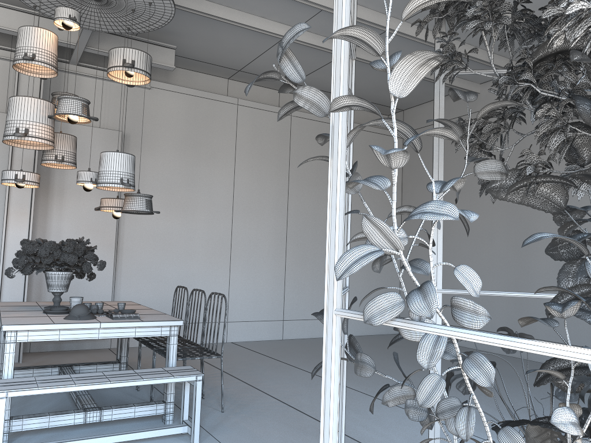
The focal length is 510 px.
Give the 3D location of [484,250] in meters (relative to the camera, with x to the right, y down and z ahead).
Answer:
(3.01, 0.45, 8.15)

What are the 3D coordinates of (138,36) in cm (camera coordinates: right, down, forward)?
(-218, -257, 712)

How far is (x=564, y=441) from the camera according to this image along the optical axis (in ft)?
5.64

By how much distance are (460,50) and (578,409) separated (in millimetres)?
6250

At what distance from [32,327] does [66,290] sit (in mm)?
1108

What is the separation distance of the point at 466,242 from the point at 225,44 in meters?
4.92

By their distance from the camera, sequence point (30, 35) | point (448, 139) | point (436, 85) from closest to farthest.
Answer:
point (448, 139) → point (436, 85) → point (30, 35)

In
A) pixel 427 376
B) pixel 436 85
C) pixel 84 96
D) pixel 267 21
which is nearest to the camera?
pixel 427 376

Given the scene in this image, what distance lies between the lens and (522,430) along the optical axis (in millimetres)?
2173

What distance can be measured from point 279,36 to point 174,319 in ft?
13.7

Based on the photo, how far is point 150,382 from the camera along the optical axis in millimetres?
3377

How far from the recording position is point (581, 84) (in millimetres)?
2014

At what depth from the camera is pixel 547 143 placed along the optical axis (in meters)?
1.80

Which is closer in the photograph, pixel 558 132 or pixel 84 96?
pixel 558 132

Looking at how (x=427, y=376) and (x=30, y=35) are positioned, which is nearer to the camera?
(x=427, y=376)

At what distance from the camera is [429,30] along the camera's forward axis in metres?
6.60

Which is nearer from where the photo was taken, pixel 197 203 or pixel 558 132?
pixel 558 132

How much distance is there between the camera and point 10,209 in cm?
598

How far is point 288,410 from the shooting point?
173 inches

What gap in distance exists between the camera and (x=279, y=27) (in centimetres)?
655

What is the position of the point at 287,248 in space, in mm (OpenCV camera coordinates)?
(-130, 458, 8557)

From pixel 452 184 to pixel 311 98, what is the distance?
719mm

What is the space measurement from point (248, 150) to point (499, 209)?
4.06 meters
